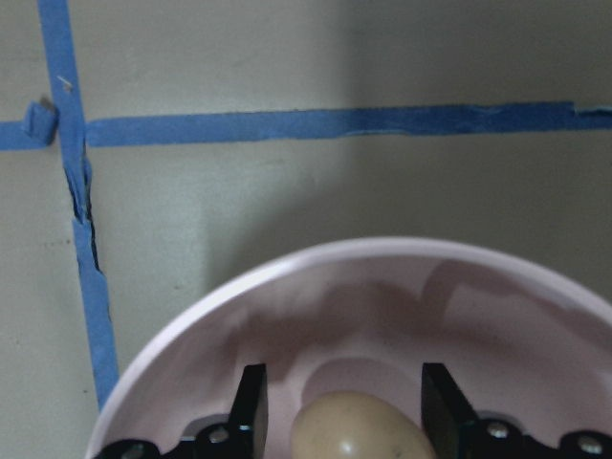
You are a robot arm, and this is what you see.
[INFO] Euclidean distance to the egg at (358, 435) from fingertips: 0.018 meters.
